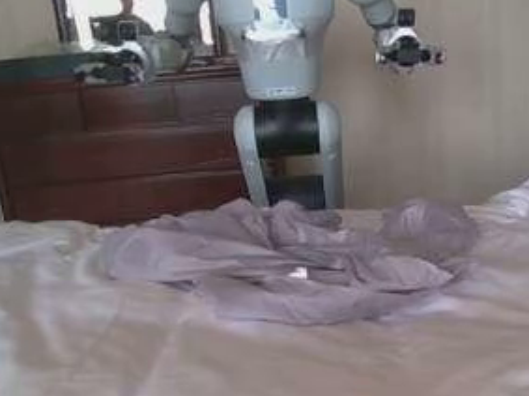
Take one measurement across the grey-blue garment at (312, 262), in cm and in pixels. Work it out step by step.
Physical size ≈ 57.1 cm
Edge pixels: (103, 262), (462, 262)
Size in the image = 462 − 103 = 359 px
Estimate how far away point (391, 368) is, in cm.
79.0
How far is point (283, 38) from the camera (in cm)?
169.2
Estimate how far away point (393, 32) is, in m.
1.634
